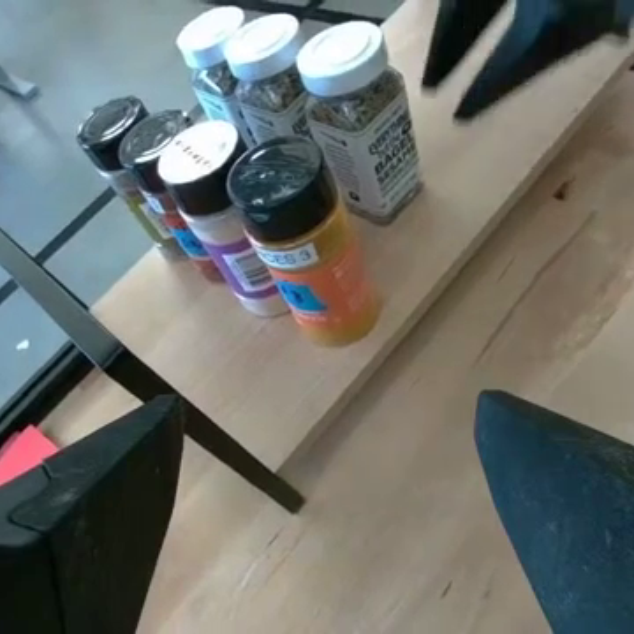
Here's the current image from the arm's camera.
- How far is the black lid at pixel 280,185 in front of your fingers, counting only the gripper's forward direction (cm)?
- ~14.3cm
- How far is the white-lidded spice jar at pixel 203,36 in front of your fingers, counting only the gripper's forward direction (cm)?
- ~28.0cm
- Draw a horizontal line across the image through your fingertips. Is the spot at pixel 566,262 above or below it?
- above
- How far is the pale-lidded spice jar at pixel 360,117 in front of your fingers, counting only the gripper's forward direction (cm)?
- ~20.8cm
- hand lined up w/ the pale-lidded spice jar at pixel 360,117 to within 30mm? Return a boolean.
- false
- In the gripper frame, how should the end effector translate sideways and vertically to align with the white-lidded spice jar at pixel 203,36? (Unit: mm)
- 52mm left, then 100mm up
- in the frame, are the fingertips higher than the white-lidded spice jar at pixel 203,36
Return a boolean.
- false
